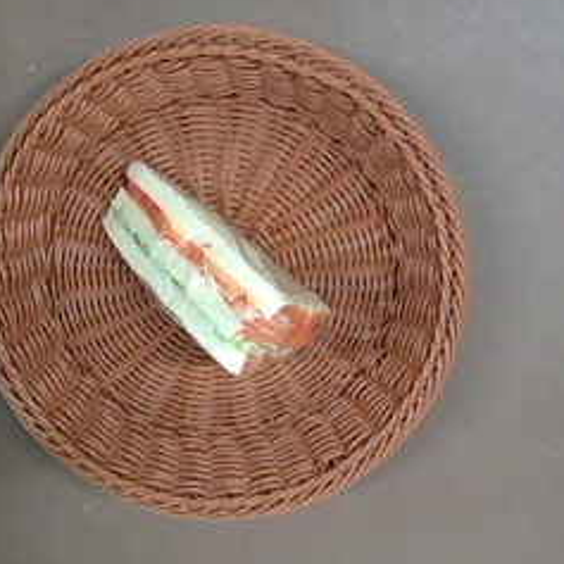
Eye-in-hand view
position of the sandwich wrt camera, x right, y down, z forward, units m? -0.029, -0.008, 0.488
